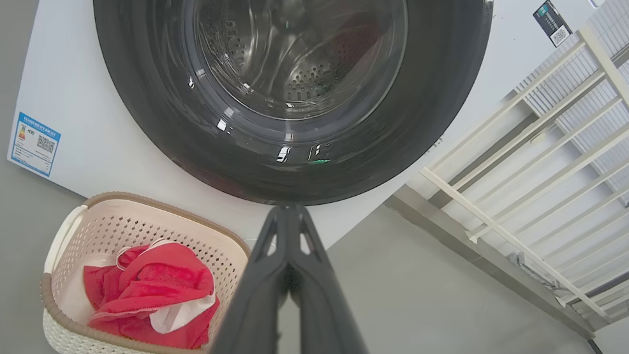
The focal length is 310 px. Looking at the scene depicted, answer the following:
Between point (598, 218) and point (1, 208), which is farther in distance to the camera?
point (598, 218)

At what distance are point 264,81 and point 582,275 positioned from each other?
99.99 inches

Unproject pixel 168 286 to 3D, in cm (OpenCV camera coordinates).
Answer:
(-18.1, 13.6, 37.6)

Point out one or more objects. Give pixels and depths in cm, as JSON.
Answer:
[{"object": "door", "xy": [135, 68], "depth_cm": 37.2}, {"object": "cream railing", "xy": [549, 151], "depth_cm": 153.9}, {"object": "basket", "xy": [135, 224], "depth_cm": 48.8}]

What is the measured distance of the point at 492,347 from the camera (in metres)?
1.241

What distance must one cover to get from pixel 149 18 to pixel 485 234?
79.79 inches

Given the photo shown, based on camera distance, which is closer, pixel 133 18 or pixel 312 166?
pixel 133 18

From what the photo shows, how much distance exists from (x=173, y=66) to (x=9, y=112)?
444 mm

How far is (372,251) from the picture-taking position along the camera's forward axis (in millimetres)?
1141

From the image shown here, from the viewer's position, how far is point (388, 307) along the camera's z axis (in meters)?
0.971

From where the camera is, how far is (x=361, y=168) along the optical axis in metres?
0.477

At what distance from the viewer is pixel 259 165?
1.543 ft

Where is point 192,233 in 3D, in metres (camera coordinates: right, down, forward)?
(-0.212, 0.100, 0.531)

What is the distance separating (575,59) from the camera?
4.306 ft

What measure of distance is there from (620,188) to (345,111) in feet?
6.478

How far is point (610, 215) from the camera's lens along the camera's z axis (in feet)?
5.933

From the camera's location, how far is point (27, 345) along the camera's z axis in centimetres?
36.2

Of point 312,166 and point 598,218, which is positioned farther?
point 598,218
